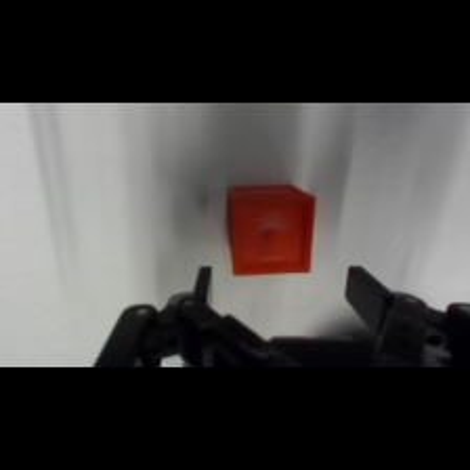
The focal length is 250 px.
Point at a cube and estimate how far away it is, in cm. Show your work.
Position in the image: (271, 229)
Edges: (229, 229), (311, 229)
Apparent size = 311 − 229 = 82 px
Real size ≈ 5.4 cm
Distance = focal length × real size / apparent size = 250 × 5.4 / 82 = 16.5 cm
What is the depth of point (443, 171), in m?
0.212
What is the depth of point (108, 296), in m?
0.231
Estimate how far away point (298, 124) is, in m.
0.196
